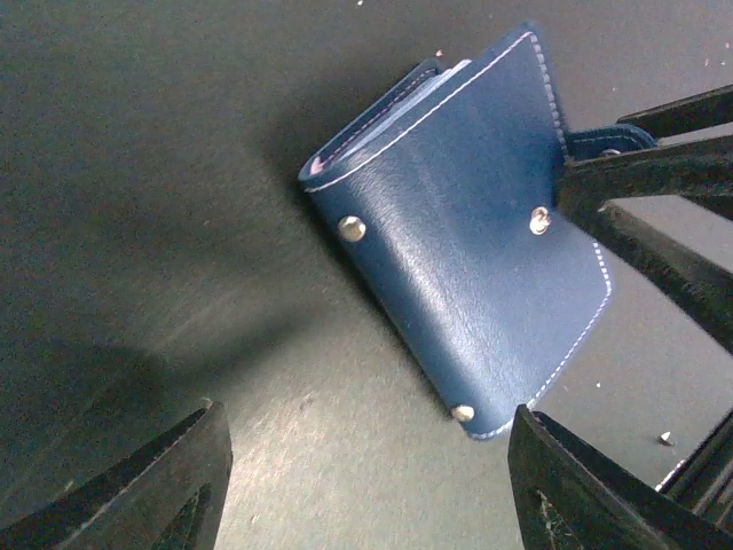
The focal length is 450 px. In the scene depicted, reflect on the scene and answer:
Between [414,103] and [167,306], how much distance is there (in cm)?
7.5

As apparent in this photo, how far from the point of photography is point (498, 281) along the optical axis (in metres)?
0.134

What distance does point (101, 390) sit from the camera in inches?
3.67

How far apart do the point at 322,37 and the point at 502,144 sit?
0.186 feet

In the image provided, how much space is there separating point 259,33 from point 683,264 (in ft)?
0.408

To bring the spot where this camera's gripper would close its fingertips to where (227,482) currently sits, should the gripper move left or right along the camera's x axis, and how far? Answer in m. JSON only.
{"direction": "left", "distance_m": 0.030}

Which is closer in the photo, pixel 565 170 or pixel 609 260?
pixel 565 170

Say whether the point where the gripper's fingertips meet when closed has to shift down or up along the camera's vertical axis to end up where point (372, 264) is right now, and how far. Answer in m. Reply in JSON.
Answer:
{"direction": "up", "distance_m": 0.037}

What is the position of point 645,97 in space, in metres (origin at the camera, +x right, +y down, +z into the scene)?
(0.145, -0.094, 0.231)

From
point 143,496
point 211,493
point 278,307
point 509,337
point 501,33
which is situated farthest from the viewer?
point 501,33

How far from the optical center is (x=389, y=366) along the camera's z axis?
0.139 metres

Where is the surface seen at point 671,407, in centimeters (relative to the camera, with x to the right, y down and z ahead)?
(18.9, 8.0, 27.5)

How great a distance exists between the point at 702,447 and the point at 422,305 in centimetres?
31.2

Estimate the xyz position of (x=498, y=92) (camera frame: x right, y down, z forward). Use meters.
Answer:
(0.035, -0.050, 0.120)

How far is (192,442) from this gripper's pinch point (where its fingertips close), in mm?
36

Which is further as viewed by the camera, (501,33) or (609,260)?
(609,260)

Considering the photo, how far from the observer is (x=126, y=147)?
0.307ft

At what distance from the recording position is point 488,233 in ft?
0.420

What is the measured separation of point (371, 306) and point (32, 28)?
0.323 feet

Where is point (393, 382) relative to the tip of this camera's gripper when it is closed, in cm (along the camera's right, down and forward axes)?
(0.8, -0.1, 4.5)

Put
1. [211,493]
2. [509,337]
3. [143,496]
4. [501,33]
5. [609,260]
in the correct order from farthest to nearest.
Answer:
[609,260], [501,33], [509,337], [211,493], [143,496]

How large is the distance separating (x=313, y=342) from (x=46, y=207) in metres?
0.068

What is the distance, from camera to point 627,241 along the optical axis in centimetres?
12.6

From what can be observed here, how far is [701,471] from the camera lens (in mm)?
311

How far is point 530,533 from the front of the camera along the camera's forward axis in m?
0.083

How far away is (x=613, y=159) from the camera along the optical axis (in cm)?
12.0
